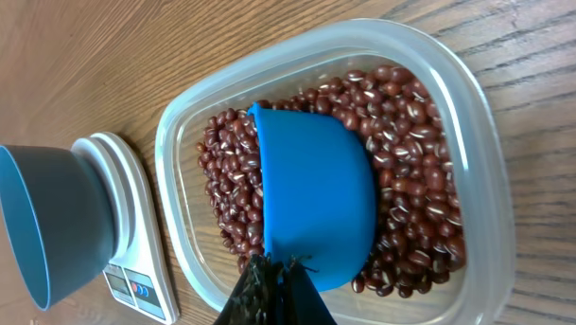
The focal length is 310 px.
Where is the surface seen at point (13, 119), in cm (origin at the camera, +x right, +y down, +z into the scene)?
(-60.6, -9.4, 66.4)

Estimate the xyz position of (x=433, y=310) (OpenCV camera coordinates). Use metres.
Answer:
(0.077, 0.078, 0.161)

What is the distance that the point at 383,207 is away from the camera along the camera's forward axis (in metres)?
0.13

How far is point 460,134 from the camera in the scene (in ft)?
0.26

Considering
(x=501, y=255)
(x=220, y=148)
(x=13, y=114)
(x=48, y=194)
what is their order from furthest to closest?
(x=13, y=114)
(x=48, y=194)
(x=220, y=148)
(x=501, y=255)

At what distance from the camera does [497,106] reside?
13.4 centimetres

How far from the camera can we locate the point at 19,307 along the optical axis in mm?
893

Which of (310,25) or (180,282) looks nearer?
(310,25)

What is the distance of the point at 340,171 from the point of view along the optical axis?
115 millimetres

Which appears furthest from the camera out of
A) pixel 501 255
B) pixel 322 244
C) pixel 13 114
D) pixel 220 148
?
pixel 13 114

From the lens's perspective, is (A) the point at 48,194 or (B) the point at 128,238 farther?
(B) the point at 128,238

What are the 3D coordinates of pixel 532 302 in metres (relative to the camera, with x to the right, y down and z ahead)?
(0.110, 0.063, 0.137)

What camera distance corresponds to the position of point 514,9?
0.13 meters

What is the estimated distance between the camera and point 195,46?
251 millimetres

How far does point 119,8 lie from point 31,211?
0.860 feet

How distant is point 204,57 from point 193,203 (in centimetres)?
13.2

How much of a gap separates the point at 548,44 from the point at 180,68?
24.9 cm

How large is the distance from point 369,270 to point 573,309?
86mm

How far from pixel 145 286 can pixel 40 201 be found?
14.8 cm

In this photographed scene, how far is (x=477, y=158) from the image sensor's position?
7.9cm

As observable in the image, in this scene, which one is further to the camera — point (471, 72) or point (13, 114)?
point (13, 114)

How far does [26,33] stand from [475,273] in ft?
2.32

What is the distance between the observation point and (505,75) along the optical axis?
13.1cm
